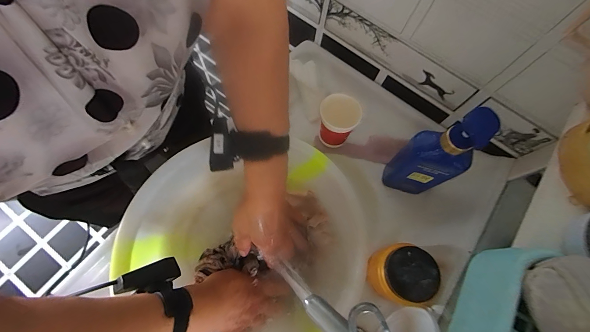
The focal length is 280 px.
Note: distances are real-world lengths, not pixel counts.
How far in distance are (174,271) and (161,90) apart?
23.5 cm

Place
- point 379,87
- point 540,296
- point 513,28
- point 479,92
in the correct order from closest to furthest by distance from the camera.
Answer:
point 540,296
point 513,28
point 479,92
point 379,87

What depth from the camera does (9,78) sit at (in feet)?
0.575

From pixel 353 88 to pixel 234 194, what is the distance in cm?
31.6

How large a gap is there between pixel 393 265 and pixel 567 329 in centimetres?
25.0

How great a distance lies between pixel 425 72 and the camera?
18.47 inches

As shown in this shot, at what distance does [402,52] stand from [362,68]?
0.096m

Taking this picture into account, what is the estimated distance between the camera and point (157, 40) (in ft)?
0.756

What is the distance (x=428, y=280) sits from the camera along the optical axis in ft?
1.247

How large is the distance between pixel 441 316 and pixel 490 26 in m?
0.390

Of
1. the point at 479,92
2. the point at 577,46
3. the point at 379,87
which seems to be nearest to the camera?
the point at 577,46

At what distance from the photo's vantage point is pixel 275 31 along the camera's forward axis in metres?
0.308

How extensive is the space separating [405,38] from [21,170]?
19.52 inches

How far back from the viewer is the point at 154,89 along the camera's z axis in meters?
0.272

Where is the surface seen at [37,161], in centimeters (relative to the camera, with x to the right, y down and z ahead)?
(-20.9, -0.3, 22.7)

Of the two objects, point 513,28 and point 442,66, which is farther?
point 442,66

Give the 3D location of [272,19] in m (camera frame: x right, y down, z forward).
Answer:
(-0.024, -0.158, 0.300)

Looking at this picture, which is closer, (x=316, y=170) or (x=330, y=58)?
(x=316, y=170)

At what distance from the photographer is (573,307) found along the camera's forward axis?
0.147 meters

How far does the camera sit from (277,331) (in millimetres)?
434

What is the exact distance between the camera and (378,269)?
0.410 m

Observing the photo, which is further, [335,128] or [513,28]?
[335,128]

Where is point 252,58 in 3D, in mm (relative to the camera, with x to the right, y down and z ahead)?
(-47, -119, 307)
